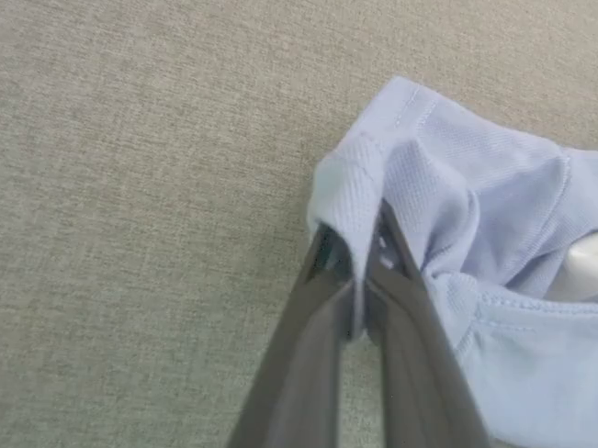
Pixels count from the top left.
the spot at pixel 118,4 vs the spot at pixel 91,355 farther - The spot at pixel 118,4.
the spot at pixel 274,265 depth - 6.5 in.
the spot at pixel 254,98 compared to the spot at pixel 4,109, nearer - The spot at pixel 4,109.
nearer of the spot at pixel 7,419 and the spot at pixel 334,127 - The spot at pixel 7,419.
